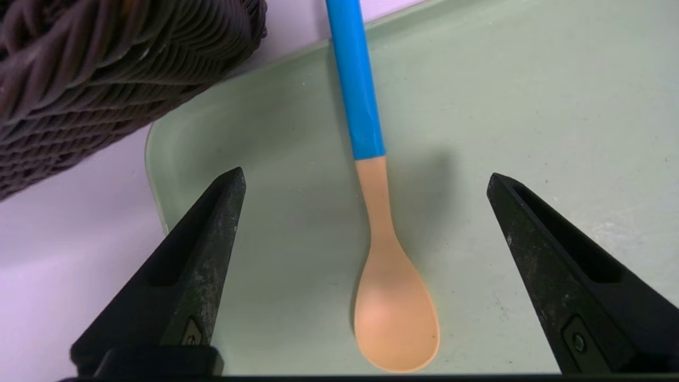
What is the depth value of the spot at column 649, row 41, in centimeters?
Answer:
14cm
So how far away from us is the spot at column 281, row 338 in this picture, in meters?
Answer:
0.19m
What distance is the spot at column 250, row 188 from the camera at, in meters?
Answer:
0.18m
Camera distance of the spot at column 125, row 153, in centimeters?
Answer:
20cm
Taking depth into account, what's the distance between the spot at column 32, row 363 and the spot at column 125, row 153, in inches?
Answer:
7in
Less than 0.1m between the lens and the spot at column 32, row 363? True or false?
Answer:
false
